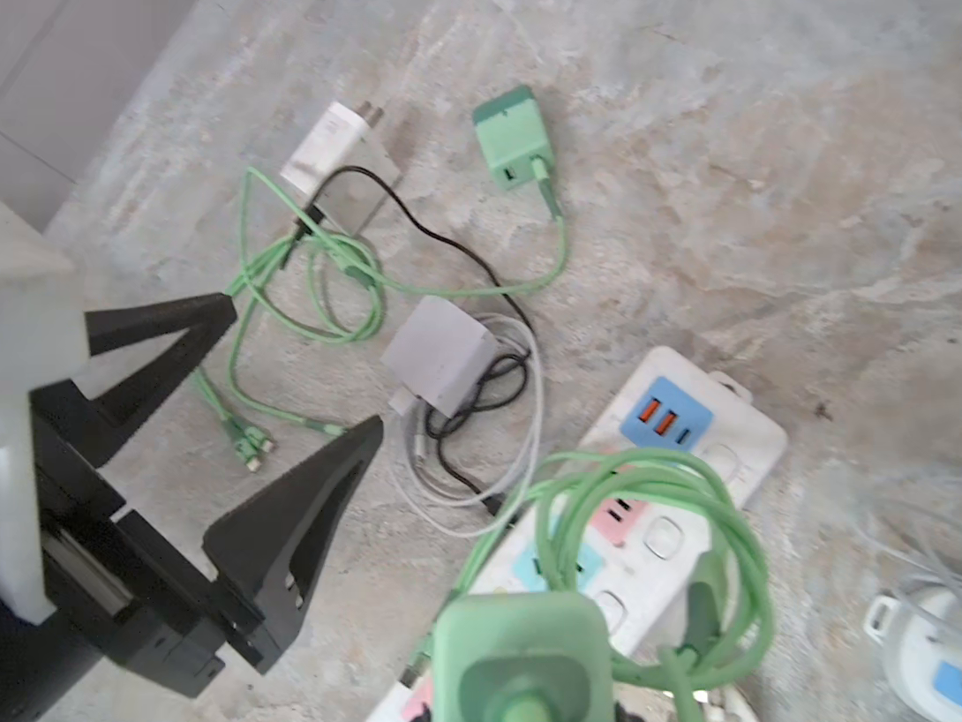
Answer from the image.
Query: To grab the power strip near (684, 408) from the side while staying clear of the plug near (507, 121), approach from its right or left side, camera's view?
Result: right
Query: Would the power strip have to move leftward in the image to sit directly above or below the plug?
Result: yes
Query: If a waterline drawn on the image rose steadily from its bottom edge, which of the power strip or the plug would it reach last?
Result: the plug
